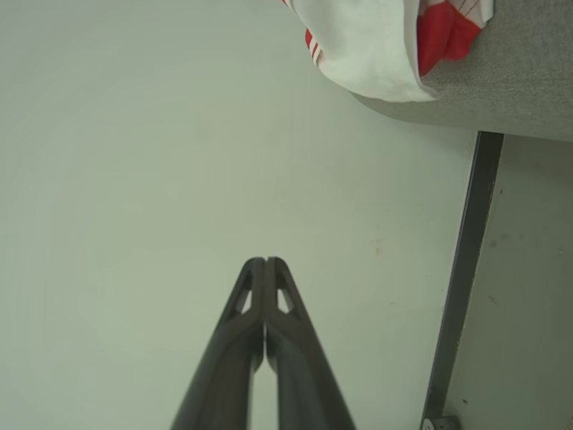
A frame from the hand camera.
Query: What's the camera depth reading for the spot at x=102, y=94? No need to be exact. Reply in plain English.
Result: Maybe 20 inches.
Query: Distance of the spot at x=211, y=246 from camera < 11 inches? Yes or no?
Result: No
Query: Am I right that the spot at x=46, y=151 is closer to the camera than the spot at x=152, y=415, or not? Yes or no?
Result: Yes
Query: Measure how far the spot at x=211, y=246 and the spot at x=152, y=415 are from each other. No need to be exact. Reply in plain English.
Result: Close to 16 inches.
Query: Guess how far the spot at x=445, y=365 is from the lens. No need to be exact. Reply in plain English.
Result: Somewhere near 30 inches.
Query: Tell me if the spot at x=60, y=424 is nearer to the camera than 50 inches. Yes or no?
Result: Yes
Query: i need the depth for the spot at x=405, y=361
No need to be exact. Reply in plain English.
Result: Estimated at 29 inches.
